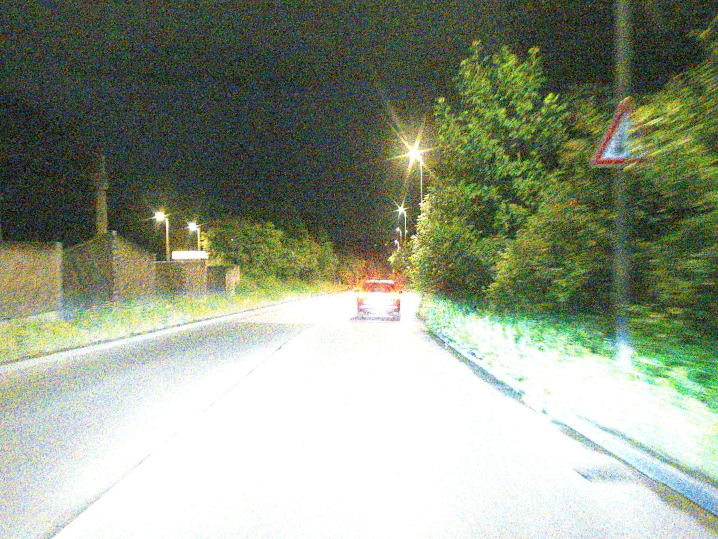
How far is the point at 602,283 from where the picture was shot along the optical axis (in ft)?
40.3

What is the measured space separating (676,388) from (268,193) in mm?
66840

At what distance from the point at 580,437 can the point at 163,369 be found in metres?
8.38

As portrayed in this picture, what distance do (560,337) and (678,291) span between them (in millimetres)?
4281

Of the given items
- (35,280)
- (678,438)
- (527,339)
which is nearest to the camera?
(678,438)

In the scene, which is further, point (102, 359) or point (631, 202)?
point (102, 359)

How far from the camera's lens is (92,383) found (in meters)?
12.5

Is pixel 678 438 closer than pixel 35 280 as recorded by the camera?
Yes

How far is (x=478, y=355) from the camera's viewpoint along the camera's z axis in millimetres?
16080

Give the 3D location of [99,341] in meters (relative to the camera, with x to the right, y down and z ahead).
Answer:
(-5.77, 1.52, 18.86)

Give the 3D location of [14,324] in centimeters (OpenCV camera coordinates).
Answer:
(-646, 98, 1588)

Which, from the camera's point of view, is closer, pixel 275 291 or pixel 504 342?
pixel 504 342

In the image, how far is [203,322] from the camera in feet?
94.5

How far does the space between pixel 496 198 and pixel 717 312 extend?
10594 mm

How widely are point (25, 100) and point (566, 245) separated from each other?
73266mm

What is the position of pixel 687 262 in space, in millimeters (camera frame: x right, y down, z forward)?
(3698, -72, 9612)

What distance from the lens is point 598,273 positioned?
1236cm

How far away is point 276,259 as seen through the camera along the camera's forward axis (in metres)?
53.2

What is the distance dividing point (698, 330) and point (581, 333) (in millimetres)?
4599

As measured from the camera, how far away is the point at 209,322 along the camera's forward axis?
97.1ft

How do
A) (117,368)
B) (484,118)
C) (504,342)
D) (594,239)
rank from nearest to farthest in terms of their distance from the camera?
(594,239)
(504,342)
(117,368)
(484,118)

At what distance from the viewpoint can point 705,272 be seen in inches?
361

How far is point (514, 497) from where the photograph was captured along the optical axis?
6.02 meters
